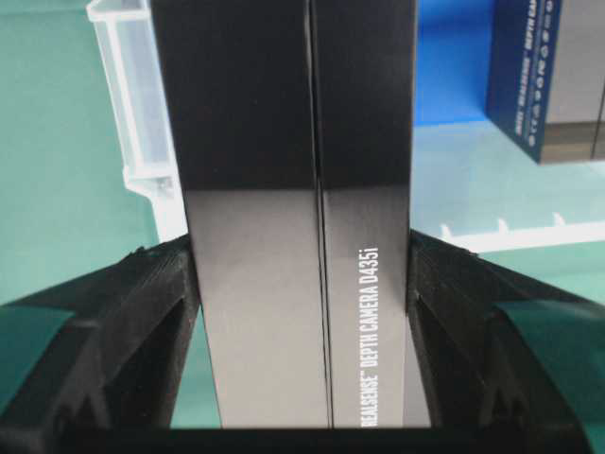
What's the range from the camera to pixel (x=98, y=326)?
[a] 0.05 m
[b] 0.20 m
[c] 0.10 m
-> [c] 0.10 m
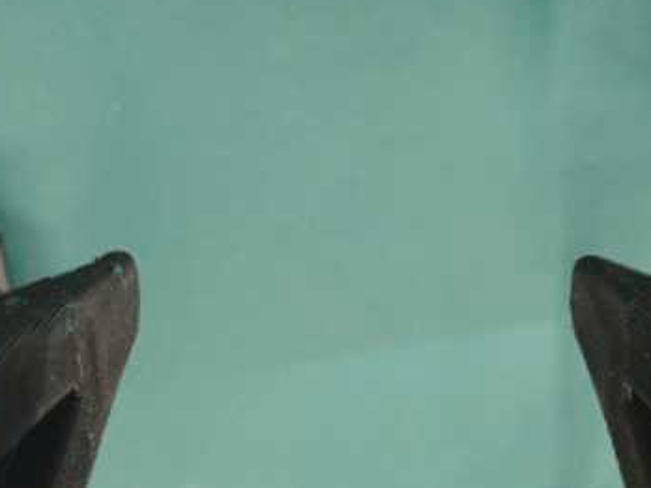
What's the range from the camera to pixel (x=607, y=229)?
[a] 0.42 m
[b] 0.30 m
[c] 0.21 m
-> [a] 0.42 m
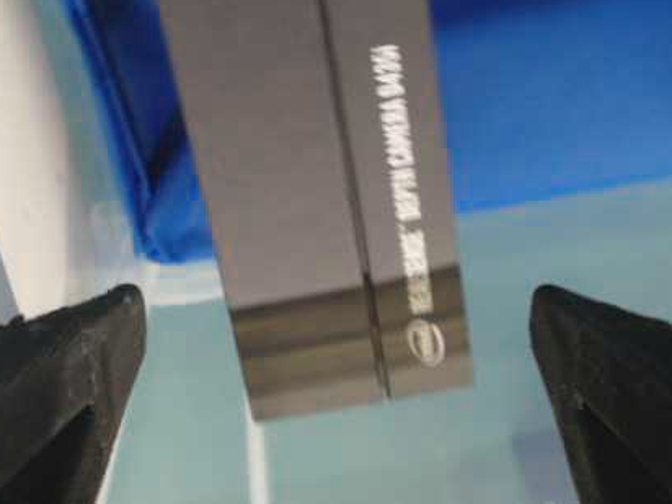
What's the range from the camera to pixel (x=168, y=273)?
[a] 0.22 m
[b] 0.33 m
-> [b] 0.33 m
